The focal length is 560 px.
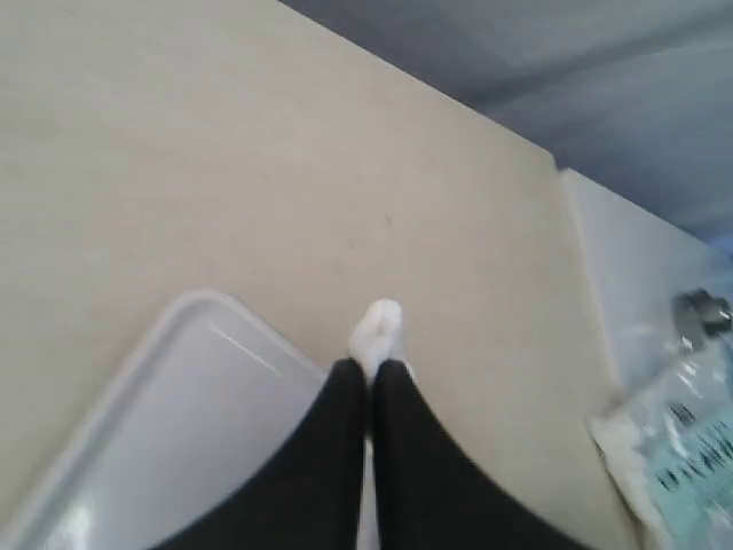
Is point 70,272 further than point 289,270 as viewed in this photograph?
No

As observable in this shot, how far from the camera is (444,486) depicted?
72 millimetres

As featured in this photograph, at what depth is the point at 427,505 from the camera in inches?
2.64

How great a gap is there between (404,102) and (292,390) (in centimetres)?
34.8

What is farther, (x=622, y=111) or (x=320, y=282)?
(x=622, y=111)

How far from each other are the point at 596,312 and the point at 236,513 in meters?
0.833

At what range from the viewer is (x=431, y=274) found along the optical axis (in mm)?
517

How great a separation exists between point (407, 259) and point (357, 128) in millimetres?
125

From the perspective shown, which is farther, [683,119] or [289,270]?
[683,119]

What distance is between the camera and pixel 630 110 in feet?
3.069

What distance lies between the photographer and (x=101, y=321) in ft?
0.913

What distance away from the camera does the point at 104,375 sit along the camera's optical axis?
0.891 ft

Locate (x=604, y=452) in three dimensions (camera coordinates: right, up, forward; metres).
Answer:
(0.284, -0.241, 0.675)

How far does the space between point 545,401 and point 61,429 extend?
0.499 metres

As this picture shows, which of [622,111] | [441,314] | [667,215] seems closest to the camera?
[441,314]

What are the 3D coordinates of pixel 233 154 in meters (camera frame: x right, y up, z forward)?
(-0.089, 0.064, 0.379)

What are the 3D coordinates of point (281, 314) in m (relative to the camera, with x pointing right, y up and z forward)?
(-0.055, -0.042, 0.366)

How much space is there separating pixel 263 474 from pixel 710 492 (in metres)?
0.775

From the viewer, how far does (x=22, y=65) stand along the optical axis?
28.8 cm

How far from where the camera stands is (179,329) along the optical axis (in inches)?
11.93

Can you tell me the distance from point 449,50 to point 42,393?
0.637 metres

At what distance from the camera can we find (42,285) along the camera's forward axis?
263mm

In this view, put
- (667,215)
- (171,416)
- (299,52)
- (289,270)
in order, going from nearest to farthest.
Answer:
(171,416), (289,270), (299,52), (667,215)
